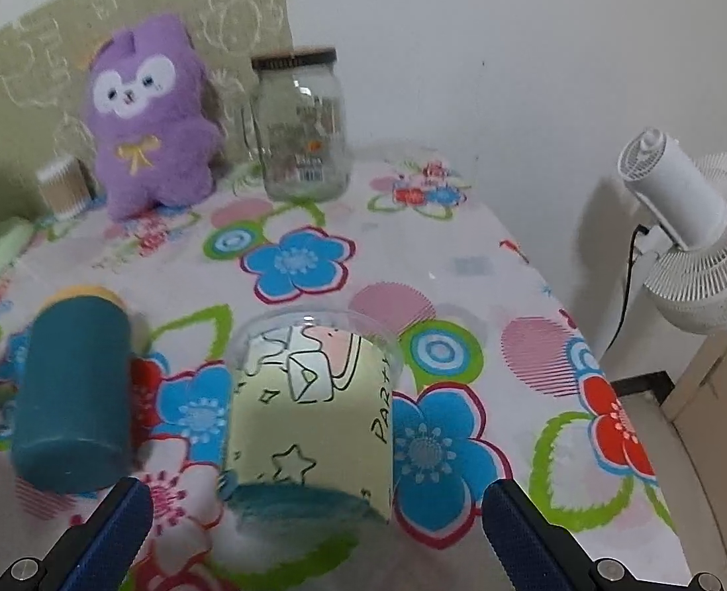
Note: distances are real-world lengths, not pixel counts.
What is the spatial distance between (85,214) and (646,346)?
43.96 inches

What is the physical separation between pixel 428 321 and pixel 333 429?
13.8cm

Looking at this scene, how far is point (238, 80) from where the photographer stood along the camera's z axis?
409mm

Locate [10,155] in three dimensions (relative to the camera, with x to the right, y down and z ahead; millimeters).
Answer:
(-448, -216, 365)

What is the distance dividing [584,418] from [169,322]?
0.260 meters

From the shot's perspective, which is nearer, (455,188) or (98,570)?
(98,570)

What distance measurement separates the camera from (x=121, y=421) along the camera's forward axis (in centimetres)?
15.5

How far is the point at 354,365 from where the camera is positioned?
0.454 ft

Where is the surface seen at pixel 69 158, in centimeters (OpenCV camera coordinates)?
(-34.4, -18.7, 38.3)

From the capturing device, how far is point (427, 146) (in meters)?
0.502

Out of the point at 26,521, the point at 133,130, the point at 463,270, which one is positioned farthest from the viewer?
the point at 133,130

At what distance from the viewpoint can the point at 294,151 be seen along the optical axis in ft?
1.101

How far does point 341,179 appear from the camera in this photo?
369 mm

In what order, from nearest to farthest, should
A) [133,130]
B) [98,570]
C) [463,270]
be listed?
[98,570] → [463,270] → [133,130]

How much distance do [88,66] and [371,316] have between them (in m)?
0.404

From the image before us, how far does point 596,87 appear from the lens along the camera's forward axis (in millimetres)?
466

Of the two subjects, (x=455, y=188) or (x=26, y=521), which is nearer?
(x=26, y=521)

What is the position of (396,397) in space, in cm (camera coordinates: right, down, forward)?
(1.7, 5.1, 20.2)

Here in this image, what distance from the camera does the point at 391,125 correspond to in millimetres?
480

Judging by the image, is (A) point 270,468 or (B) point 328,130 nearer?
(A) point 270,468

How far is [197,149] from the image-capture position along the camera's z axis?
1.194 ft

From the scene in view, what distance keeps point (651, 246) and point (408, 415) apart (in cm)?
47.1

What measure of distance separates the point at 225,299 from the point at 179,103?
8.82 inches
